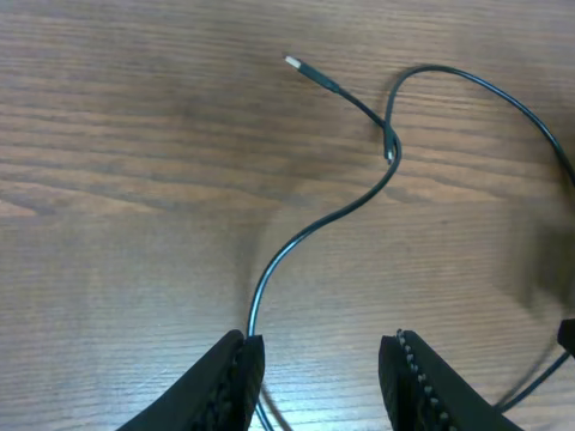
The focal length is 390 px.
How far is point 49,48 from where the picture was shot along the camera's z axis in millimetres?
283

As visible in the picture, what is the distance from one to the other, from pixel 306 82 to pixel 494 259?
20.7cm

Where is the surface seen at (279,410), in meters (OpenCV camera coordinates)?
(-0.005, 0.132, 0.264)

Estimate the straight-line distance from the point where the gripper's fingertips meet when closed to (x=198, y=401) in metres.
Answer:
0.037

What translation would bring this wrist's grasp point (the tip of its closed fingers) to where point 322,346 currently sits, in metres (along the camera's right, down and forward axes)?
(0.018, 0.059, 0.179)

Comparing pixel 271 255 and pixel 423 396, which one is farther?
pixel 271 255

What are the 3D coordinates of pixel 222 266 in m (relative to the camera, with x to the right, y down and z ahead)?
(-0.044, 0.035, 0.274)

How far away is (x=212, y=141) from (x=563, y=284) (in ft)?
1.006

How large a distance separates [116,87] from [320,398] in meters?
0.260

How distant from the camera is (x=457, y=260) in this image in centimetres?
29.7

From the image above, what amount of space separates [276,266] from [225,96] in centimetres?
13.1

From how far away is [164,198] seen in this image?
0.277 metres

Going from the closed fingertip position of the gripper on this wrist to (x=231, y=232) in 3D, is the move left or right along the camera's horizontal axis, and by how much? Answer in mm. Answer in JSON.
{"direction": "left", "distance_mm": 46}

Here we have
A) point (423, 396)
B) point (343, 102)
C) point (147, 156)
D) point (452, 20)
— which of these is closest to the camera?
point (423, 396)

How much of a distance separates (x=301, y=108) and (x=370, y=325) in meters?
0.171

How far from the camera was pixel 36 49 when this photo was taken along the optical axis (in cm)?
28.2

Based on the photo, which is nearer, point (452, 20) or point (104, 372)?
point (104, 372)

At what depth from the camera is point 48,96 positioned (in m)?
0.278

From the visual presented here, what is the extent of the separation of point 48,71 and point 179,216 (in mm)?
134

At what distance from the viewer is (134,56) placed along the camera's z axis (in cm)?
29.0

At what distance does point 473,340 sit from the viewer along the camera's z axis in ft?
0.946

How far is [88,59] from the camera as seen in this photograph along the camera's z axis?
0.285m

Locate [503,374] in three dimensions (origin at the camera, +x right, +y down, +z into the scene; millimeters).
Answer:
(168, 124, 287)

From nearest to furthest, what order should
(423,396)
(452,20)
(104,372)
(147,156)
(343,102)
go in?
1. (423,396)
2. (104,372)
3. (147,156)
4. (343,102)
5. (452,20)

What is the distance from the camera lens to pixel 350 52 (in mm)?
313

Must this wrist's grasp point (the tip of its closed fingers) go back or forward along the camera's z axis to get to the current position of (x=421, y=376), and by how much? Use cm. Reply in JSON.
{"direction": "back", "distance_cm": 1.9}

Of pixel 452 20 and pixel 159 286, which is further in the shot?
pixel 452 20
